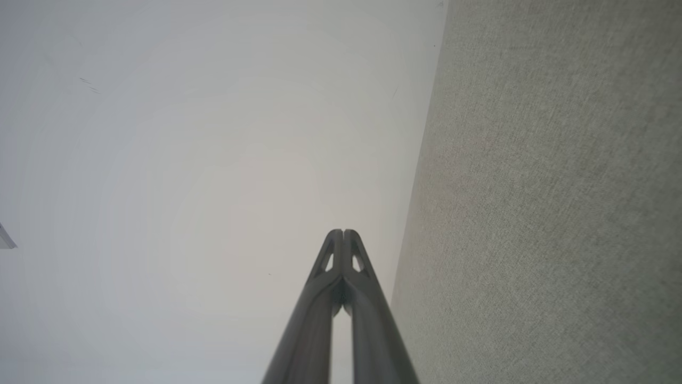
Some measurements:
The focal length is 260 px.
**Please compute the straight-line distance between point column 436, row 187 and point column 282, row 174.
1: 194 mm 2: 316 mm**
2: 316 mm

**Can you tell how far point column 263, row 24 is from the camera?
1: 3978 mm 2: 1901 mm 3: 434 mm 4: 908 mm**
3: 434 mm

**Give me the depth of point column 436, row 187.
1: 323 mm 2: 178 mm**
1: 323 mm

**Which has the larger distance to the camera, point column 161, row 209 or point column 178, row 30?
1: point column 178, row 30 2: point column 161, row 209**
2: point column 161, row 209

